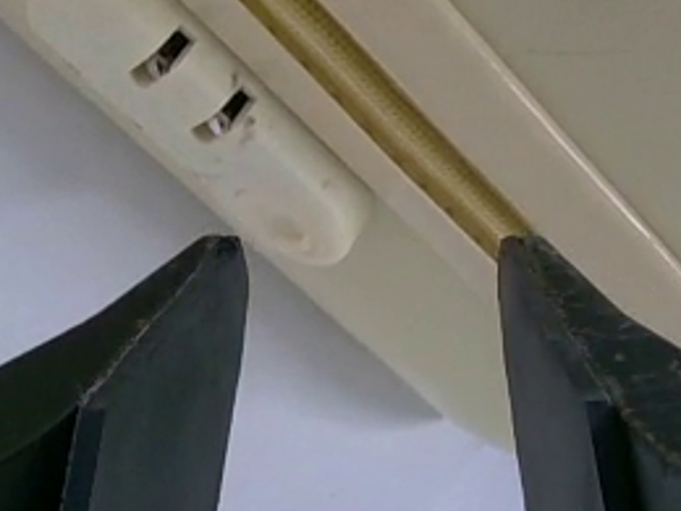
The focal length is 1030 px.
Is the spot at (x=491, y=478) more in the foreground than the spot at (x=360, y=45)? Reply YES or NO.
Answer: NO.
What's the camera's distance to the spot at (x=263, y=323)? (in inches)
Answer: ~11.5 inches.
So how far away from us is the spot at (x=569, y=507) in this picture? (in inches)
Answer: ~3.5 inches.
Which would the camera see as farther away: the spot at (x=533, y=179) or the spot at (x=409, y=402)?
Answer: The spot at (x=409, y=402).
From where this photo was taken, how far away is the spot at (x=551, y=452)? (in inches)
Answer: ~3.9 inches.
Could you tell me how far apart the spot at (x=263, y=323) and the spot at (x=409, y=402) really are? (in inches)
Answer: ~2.4 inches.
The spot at (x=569, y=507) is how far from the spot at (x=360, y=45)? (in inches)
Answer: ~4.5 inches.
